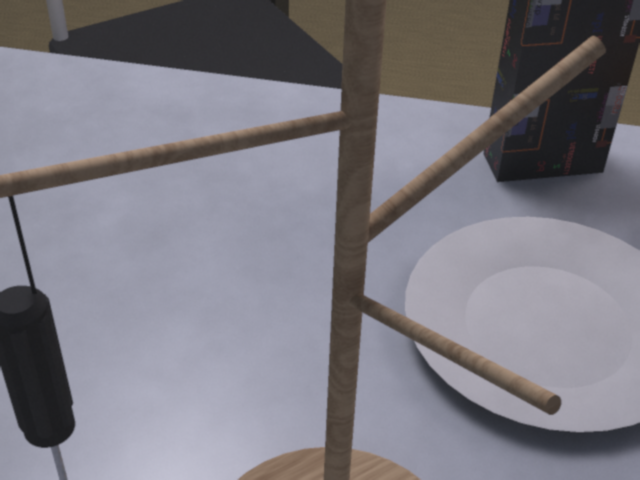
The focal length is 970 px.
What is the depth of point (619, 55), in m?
0.74
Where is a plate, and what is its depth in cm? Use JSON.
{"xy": [537, 317], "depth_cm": 69.4}
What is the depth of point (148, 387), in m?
0.64
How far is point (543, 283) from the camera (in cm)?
71.9
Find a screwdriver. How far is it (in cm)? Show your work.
Position in the image: (35, 370)
Endpoints: (7, 390), (66, 376)
Span in the image = sqrt((66 - 7)^2 + (390 - 376)^2) = 61 px
Actual span ≈ 2.0 cm
Distance = focal length * actual span / span in the image = 970 * 2.0 / 61 = 31.8 cm
